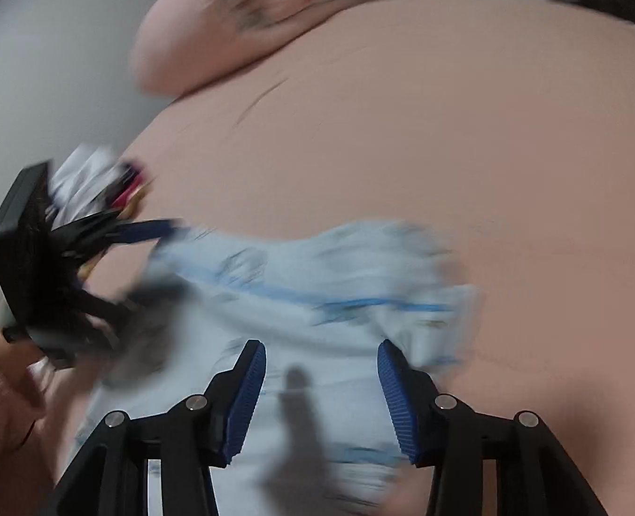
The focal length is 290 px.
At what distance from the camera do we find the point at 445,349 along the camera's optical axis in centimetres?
13.8

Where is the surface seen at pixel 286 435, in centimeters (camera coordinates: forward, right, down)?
(14.0, -1.8, 9.9)

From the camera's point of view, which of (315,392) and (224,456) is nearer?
(224,456)

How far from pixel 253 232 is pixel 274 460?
0.600 feet

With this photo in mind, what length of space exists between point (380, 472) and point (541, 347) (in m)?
0.109

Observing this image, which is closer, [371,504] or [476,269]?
[371,504]

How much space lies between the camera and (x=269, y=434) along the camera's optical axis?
143mm

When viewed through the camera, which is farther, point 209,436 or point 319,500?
point 319,500

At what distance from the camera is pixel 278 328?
17.2 cm

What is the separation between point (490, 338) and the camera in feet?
0.433

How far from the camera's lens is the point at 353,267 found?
17.1 cm

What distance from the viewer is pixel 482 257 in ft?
0.524

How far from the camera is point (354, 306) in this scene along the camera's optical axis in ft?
0.524

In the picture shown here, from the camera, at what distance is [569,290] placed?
124mm

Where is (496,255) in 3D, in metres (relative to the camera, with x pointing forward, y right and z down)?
(0.157, 0.112, -0.002)

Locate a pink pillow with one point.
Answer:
(251,15)

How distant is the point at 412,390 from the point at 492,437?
0.108ft

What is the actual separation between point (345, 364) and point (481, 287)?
9.0 cm
